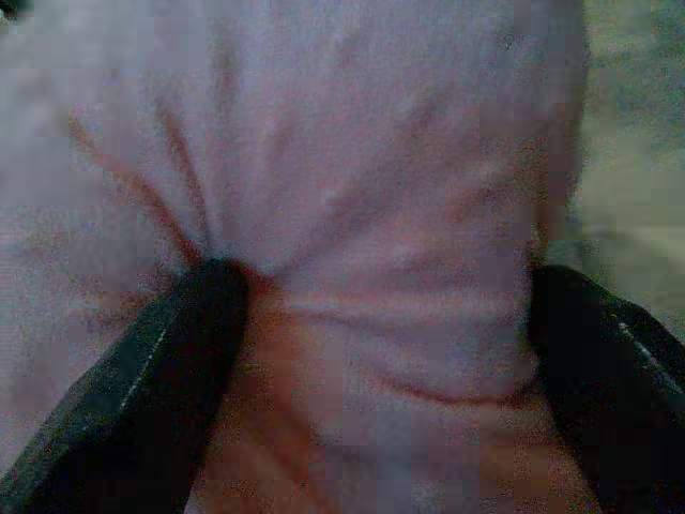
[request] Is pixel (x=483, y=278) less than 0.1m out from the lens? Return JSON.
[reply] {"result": true}
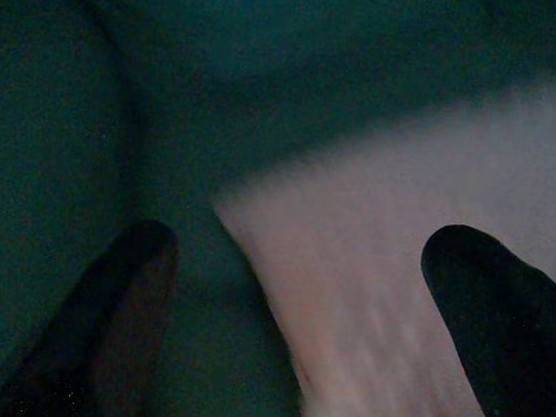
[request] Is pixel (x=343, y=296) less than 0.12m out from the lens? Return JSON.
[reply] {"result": false}
